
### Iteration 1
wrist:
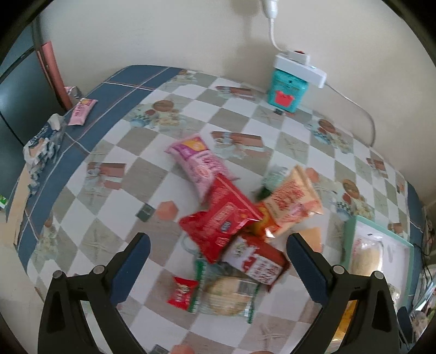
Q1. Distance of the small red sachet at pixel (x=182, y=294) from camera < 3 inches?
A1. Nope

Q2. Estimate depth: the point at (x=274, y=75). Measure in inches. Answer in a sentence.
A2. The point at (x=274, y=75) has a depth from the camera of 11.1 inches.

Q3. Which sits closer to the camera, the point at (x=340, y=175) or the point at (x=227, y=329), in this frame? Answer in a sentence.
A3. Comparing the point at (x=340, y=175) and the point at (x=227, y=329), the smaller distance from the camera belongs to the point at (x=227, y=329).

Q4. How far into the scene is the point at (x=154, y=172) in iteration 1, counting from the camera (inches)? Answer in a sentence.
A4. The point at (x=154, y=172) in iteration 1 appears at a camera distance of 9.7 inches.

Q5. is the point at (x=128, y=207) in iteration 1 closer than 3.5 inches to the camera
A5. Nope


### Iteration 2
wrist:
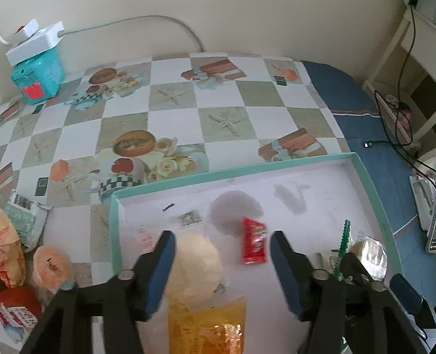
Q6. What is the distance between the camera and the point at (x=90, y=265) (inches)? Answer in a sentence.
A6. The camera is separated from the point at (x=90, y=265) by 6.3 inches.


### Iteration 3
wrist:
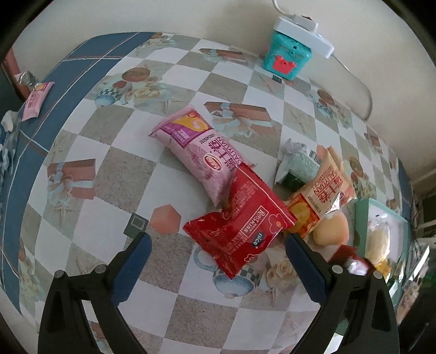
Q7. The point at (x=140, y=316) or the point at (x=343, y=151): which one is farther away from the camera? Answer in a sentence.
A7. Checking the point at (x=140, y=316) against the point at (x=343, y=151), the farther from the camera turns out to be the point at (x=343, y=151).

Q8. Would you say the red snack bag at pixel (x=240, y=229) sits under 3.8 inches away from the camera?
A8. Nope

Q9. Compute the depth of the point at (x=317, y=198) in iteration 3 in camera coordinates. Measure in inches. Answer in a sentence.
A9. The photo places the point at (x=317, y=198) in iteration 3 at a depth of 5.4 inches.

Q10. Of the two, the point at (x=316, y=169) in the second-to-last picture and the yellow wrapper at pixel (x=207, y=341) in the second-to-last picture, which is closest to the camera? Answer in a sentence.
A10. Comparing the point at (x=316, y=169) in the second-to-last picture with the yellow wrapper at pixel (x=207, y=341) in the second-to-last picture, the nearer to the camera is the yellow wrapper at pixel (x=207, y=341) in the second-to-last picture.

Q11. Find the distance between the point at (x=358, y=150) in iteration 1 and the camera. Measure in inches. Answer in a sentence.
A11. Seen from the camera, the point at (x=358, y=150) in iteration 1 lies at a depth of 12.1 inches.

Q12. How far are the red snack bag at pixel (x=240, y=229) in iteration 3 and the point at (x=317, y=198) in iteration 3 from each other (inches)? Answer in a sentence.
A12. Taking depth into account, the red snack bag at pixel (x=240, y=229) in iteration 3 and the point at (x=317, y=198) in iteration 3 are 3.2 inches apart.

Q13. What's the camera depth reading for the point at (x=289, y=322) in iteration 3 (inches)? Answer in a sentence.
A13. Along the camera's viewing axis, the point at (x=289, y=322) in iteration 3 is 5.7 inches out.

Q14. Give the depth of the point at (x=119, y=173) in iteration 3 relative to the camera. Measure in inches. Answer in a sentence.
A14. Measured from the camera, the point at (x=119, y=173) in iteration 3 is 6.4 inches away.

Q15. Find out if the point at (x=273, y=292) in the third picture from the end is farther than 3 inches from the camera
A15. Yep

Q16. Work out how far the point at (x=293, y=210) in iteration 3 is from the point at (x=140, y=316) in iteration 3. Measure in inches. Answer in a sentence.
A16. The point at (x=293, y=210) in iteration 3 and the point at (x=140, y=316) in iteration 3 are 7.4 inches apart.

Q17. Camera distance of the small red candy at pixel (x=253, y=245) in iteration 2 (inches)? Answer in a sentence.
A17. The depth of the small red candy at pixel (x=253, y=245) in iteration 2 is 7.0 inches.

